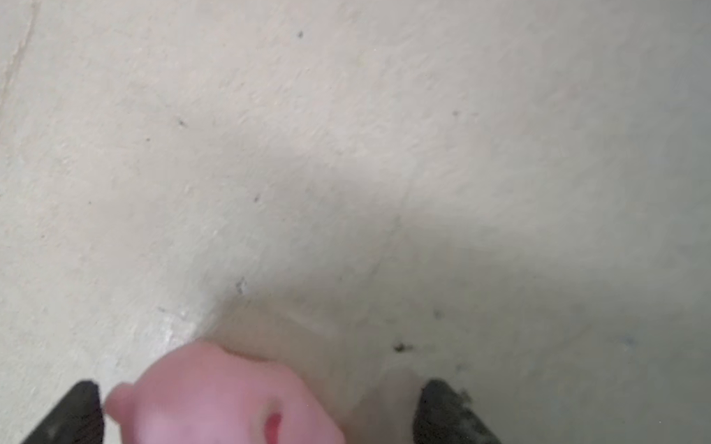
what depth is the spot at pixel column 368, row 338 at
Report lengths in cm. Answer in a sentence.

From where the picture was taken, the spot at pixel column 368, row 338 is about 11.3 cm away.

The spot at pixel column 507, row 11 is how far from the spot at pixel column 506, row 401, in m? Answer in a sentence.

Between the spot at pixel column 506, row 401 and the spot at pixel column 507, row 11, the distance is 0.076 m.

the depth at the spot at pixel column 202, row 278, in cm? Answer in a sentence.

The z-distance from the camera to the spot at pixel column 202, row 278 is 11.8 cm.

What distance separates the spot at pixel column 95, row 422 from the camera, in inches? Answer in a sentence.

The distance from the camera to the spot at pixel column 95, row 422 is 3.5 in.

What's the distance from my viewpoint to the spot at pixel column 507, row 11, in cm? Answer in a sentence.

The spot at pixel column 507, row 11 sits 10.5 cm from the camera.

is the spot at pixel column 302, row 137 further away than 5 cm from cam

yes

